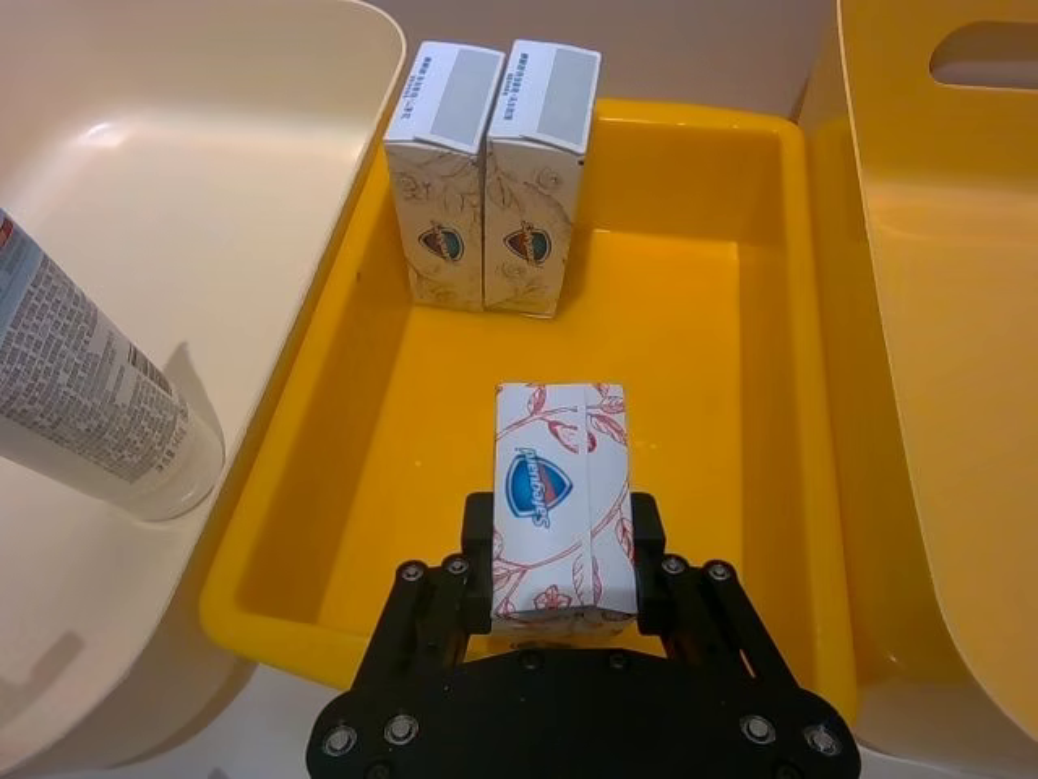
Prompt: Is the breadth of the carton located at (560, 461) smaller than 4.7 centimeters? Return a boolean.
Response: True

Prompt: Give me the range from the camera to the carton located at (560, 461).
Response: It's roughly 15.7 centimeters from the lens.

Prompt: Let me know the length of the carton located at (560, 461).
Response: Roughly 5.7 centimeters.

